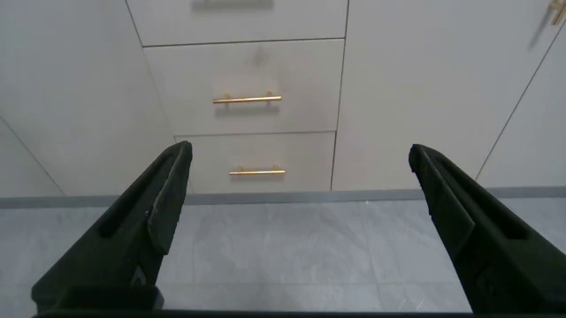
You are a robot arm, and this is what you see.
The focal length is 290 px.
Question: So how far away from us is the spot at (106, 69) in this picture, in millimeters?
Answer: 624 millimeters

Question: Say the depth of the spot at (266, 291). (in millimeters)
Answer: 771 millimeters

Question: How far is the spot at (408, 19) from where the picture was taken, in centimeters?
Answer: 56.8 centimeters

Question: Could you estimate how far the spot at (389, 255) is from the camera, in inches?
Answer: 31.9 inches

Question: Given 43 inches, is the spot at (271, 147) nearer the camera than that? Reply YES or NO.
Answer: YES

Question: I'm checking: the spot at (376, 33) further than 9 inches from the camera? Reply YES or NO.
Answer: YES

